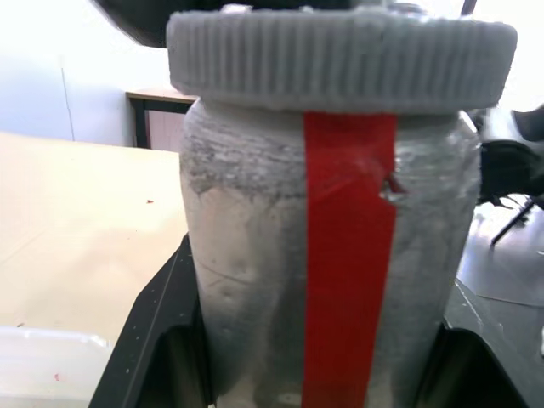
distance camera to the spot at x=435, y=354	6.1 cm
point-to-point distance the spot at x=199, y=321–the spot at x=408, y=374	3.9 cm
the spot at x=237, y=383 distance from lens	6.2 cm
